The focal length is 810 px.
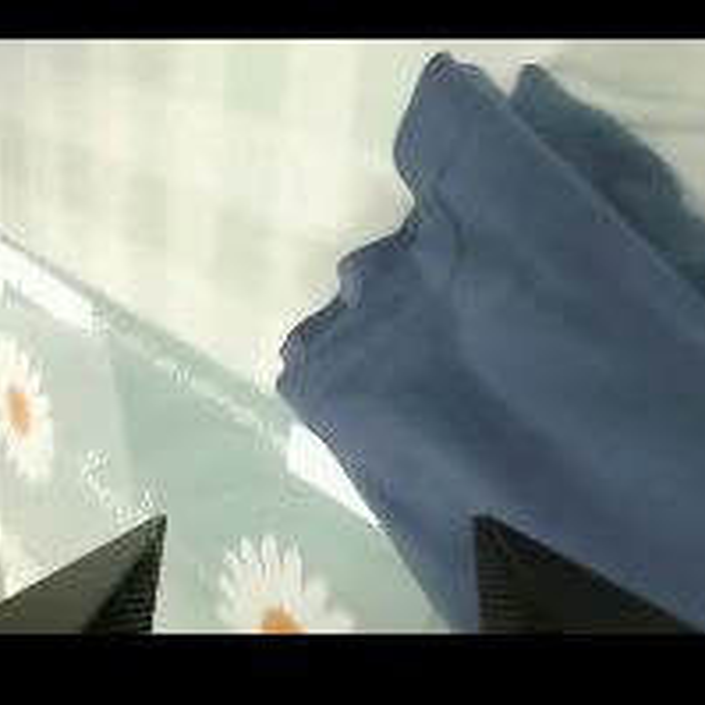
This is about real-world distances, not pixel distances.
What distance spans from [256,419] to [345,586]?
93mm

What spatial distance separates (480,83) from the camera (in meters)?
0.271

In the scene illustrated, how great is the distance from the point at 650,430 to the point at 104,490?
40.6cm

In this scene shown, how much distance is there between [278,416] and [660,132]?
8.70 inches

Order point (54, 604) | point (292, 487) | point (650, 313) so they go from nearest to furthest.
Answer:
point (54, 604) → point (650, 313) → point (292, 487)

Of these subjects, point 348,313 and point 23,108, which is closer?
point 348,313

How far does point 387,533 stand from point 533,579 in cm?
19.7

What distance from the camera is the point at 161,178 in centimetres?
42.0

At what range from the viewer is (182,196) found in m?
0.410

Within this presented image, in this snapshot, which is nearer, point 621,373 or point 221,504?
point 621,373

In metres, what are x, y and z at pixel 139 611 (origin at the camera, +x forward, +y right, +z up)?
(0.170, -0.045, -0.055)

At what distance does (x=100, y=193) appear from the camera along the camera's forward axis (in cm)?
46.6

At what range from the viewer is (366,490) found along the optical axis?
0.353m

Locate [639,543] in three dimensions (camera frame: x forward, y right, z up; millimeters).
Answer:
(265, 92, -62)

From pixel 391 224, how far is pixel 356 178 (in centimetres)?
2.4

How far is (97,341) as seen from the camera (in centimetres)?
51.3

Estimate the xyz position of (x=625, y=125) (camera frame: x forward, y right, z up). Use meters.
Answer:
(0.244, 0.079, 0.066)

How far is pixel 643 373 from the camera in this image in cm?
25.2

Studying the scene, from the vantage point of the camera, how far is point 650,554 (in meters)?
0.263

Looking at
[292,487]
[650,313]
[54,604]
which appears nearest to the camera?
[54,604]

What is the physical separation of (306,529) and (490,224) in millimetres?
192

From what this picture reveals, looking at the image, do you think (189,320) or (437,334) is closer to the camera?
(437,334)

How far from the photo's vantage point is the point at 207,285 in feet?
1.356
